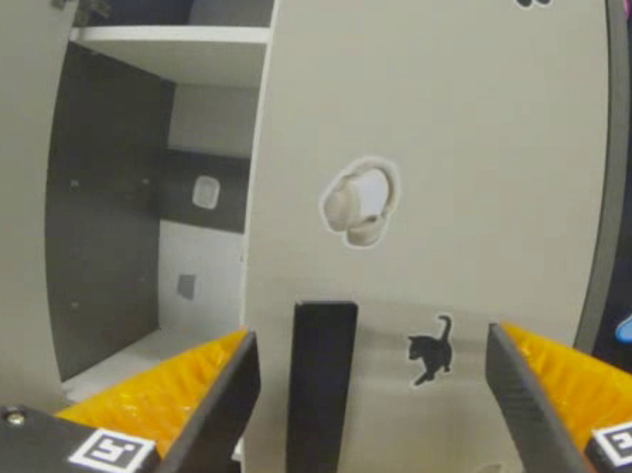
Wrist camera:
Need depth of the surface at [629, 170] from the camera. Answer in metres. Tell me briefly. Answer: Maybe 0.592 meters.
Need depth of the surface at [2, 181] from the camera. Answer in metres. Tell me briefly. Answer: Maybe 0.323 meters.
Need depth of the surface at [12, 143] from the camera. Answer in metres. Tell me briefly. Answer: Maybe 0.325 meters.
Need depth of the surface at [85, 6] from the camera. Answer in metres. Tell me briefly. Answer: Maybe 0.355 meters.
Need depth of the surface at [171, 85] from the camera. Answer in metres. Tell me briefly. Answer: Maybe 0.603 meters.
Need depth of the surface at [110, 370] from the camera. Answer in metres. Tell me briefly. Answer: Maybe 0.527 meters.
Can you measure the surface at [12, 143] to the surface at [171, 85], in metres? Tell me briefly. Answer: I'd say 0.328 meters.
Depth of the surface at [624, 297] from the viewer, in metres? Tell me briefly. Answer: 0.650 meters or so.
